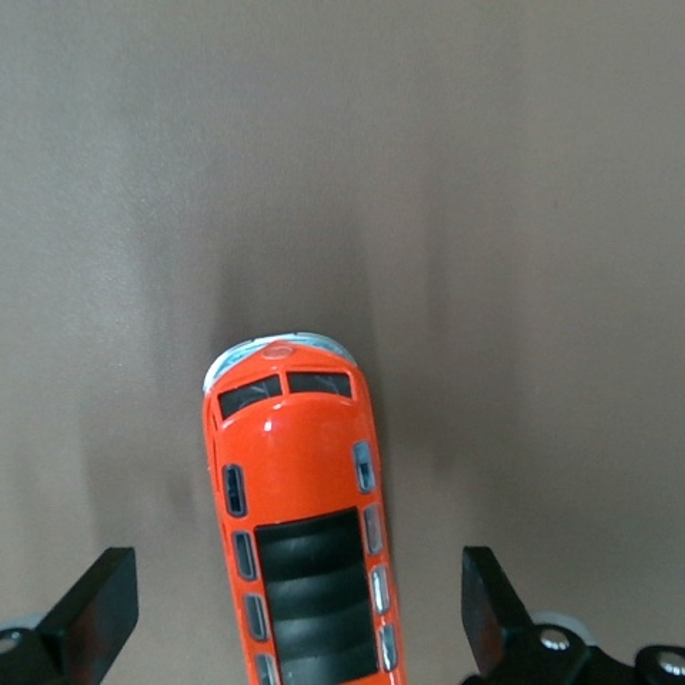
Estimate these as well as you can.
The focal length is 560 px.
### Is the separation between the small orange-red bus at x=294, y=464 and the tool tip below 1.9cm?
No

